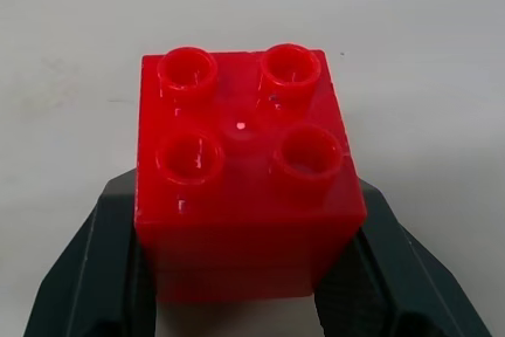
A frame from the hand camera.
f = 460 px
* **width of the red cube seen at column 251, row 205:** 3.2 centimeters
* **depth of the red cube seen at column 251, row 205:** 6.4 centimeters
